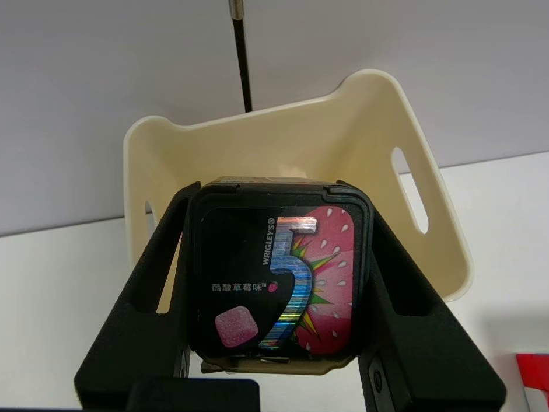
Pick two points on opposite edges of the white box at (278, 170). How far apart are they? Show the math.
Physical span ≈ 13.2 cm
Edge pixels: (124, 154), (446, 189)
Span in pixels = √((446 - 124)² + (189 - 154)²) = 324 px
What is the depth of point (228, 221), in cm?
9.2
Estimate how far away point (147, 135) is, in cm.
17.7
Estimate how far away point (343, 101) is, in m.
0.179
